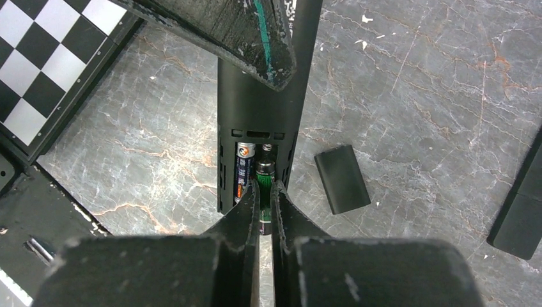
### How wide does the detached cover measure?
1.5 inches or so.

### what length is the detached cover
Estimated 2.5 inches.

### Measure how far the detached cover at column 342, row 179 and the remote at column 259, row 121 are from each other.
Somewhere around 6.8 inches.

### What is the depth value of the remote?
4.9 inches.

